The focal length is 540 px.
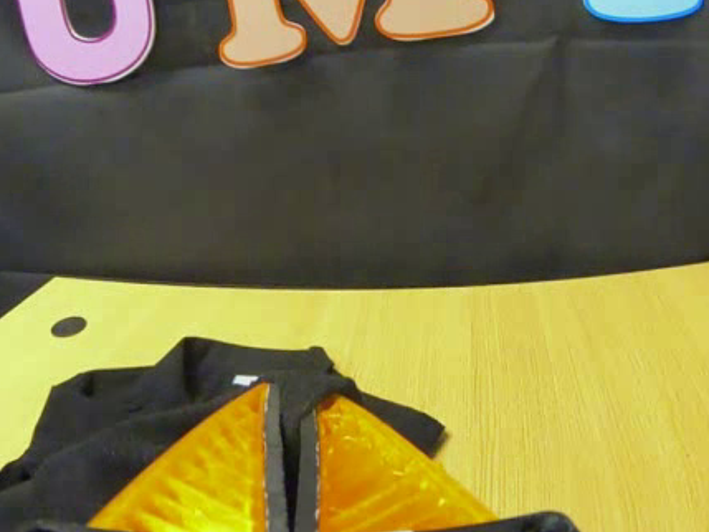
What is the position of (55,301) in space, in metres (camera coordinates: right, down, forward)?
(-0.482, 0.077, 0.794)

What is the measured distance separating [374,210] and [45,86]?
55.0cm

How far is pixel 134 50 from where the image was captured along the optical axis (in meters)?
0.667

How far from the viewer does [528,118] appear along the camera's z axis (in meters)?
0.656

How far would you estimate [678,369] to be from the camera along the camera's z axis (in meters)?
0.483

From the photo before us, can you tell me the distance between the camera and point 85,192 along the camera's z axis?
0.799 m

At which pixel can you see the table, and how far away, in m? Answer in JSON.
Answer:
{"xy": [635, 448], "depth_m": 0.397}

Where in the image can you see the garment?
[90,440]

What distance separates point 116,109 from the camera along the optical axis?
2.357ft

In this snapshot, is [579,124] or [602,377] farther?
[579,124]

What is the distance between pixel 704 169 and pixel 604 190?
0.159 m

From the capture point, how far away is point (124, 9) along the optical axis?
636 mm

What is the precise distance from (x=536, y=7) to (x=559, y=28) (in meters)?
0.042

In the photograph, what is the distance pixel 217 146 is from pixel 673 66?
0.642 metres

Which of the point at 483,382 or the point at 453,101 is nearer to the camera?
the point at 483,382

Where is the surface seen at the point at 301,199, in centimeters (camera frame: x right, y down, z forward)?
(-7.3, -10.8, 76.0)

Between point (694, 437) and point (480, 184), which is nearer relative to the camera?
point (694, 437)

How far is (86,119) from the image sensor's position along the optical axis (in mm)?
728

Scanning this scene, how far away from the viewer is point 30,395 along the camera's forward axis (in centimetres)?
54.7
